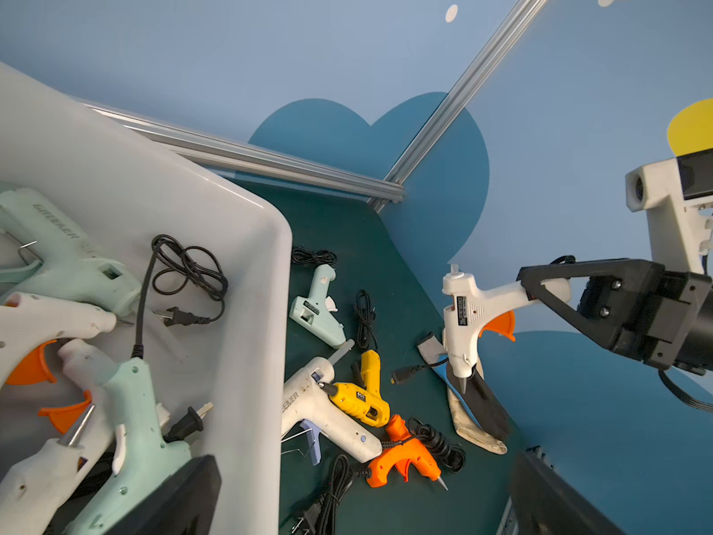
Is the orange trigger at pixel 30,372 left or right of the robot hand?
Aligning the TCP with the orange trigger at pixel 30,372 requires a shift to the left.
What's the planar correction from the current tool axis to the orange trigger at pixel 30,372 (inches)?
The sideways and vertical offset from the gripper's axis to the orange trigger at pixel 30,372 is 10.1 in left and 2.6 in down.
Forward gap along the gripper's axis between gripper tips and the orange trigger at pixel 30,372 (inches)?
The forward offset of the orange trigger at pixel 30,372 from the gripper's fingertips along the gripper's pointing direction is 4.5 in.
